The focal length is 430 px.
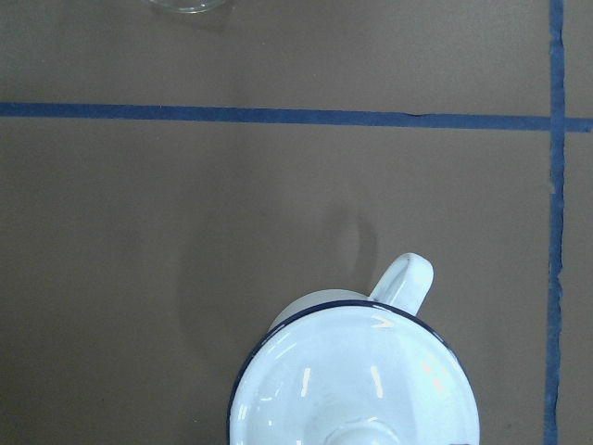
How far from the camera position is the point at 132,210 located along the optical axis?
29.0 cm

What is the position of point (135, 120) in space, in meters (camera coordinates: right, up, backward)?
(-0.109, 0.071, -0.292)

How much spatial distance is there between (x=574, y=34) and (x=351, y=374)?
27.9 cm

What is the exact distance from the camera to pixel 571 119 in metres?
0.290

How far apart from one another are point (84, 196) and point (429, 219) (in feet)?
0.761

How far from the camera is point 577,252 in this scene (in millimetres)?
288

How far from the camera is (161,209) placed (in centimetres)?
29.0

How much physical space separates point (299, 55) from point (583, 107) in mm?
195

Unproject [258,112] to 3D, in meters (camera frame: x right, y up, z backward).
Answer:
(-0.026, 0.076, -0.291)

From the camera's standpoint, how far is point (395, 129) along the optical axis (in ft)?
0.953

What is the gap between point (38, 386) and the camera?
28.6cm

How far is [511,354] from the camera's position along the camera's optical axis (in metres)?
0.286

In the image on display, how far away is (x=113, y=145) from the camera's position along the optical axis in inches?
11.46

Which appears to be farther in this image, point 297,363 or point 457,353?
point 457,353

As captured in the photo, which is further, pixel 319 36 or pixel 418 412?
pixel 319 36

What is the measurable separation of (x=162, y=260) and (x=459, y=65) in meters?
0.239

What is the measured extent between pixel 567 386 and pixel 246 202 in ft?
0.810

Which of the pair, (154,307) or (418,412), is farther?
(154,307)

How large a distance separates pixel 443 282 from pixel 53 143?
0.914 feet

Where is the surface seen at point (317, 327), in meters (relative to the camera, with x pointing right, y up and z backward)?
(0.009, -0.044, -0.183)

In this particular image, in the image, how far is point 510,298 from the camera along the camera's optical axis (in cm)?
28.7
